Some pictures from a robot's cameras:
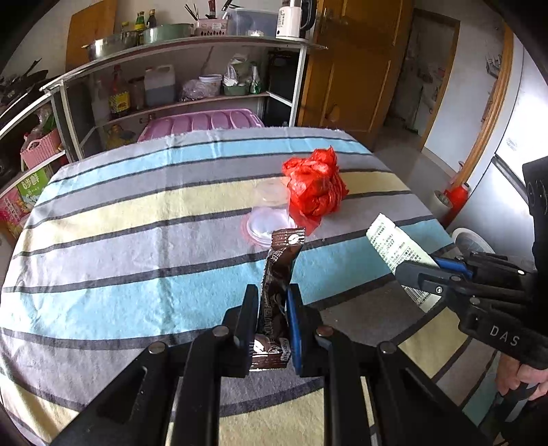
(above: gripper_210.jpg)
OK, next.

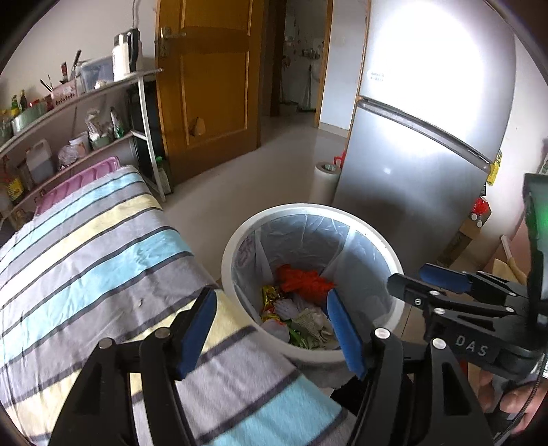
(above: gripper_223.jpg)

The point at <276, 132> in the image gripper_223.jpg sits 205.5 cm from the camera.
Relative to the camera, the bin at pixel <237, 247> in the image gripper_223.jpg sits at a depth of 27.0 cm.
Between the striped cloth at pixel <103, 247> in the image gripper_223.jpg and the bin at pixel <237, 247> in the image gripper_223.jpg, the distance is 17.6 cm.
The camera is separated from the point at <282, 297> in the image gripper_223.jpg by 37.3 cm.
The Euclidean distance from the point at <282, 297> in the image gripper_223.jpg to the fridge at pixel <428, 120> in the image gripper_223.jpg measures 61.3 cm.
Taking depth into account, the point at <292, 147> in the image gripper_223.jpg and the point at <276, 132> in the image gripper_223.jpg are 47.6 cm apart.
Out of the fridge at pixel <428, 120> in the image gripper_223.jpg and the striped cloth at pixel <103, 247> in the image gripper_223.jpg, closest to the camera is the striped cloth.
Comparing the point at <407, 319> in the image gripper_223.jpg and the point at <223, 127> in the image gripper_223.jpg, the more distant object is the point at <223, 127> in the image gripper_223.jpg.
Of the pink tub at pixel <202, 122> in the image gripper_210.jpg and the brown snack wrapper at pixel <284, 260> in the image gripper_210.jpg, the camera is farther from the pink tub.
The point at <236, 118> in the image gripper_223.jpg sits 129.5 cm from the camera.
